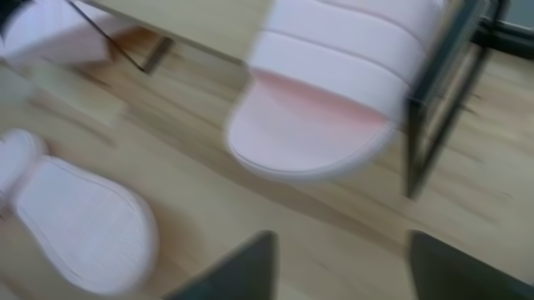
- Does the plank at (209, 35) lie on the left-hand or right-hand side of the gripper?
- The plank at (209, 35)? left.
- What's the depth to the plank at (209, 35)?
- That's 0.280 meters.
